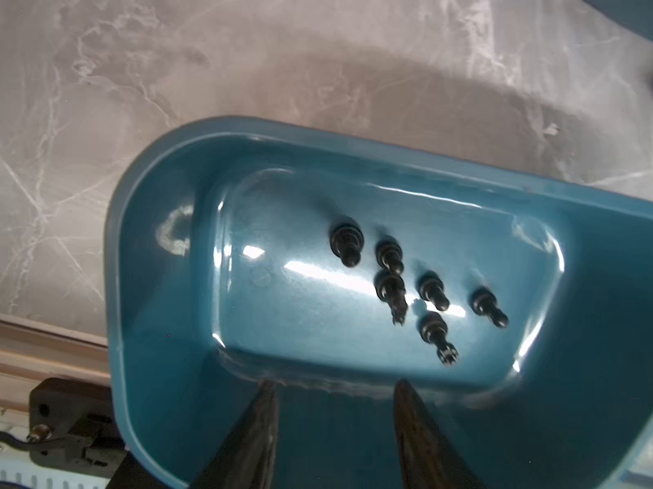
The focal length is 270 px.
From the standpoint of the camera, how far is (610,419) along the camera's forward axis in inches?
5.45

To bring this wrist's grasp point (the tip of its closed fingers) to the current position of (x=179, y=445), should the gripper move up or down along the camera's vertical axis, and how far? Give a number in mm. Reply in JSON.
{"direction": "down", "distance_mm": 44}

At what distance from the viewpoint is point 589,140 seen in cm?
14.9

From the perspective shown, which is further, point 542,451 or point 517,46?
point 542,451

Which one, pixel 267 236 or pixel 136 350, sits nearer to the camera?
pixel 136 350

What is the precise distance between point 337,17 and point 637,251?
174mm

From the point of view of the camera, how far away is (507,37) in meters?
0.134

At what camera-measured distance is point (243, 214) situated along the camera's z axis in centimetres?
15.8

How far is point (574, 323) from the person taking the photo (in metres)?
0.159

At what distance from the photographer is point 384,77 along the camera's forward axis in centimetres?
14.0

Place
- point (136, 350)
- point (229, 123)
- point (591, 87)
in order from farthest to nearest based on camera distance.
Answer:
point (591, 87), point (136, 350), point (229, 123)

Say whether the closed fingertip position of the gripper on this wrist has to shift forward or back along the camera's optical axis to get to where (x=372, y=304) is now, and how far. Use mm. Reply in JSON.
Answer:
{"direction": "forward", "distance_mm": 81}

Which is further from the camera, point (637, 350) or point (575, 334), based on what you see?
point (575, 334)

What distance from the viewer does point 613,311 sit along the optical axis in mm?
140

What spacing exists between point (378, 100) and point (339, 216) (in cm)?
6.2

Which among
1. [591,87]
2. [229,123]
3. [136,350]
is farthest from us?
[591,87]

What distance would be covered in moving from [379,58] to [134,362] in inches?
6.79

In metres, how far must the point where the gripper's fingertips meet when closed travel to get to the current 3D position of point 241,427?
0.033

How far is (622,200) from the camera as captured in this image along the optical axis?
91 millimetres

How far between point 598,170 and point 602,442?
0.139m

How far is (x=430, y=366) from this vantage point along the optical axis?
191 millimetres

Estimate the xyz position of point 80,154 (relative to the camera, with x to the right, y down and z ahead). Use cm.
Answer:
(-13.2, -4.5, 15.2)

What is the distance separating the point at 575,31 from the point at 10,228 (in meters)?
0.323

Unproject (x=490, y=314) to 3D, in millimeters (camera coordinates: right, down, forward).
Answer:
(101, 40, 166)

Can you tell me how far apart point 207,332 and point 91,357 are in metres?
0.087

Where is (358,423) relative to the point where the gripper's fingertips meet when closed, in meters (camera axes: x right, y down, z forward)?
(0.017, 0.057, 0.080)

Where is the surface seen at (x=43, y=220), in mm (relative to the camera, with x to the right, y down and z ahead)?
(-162, -13, 163)
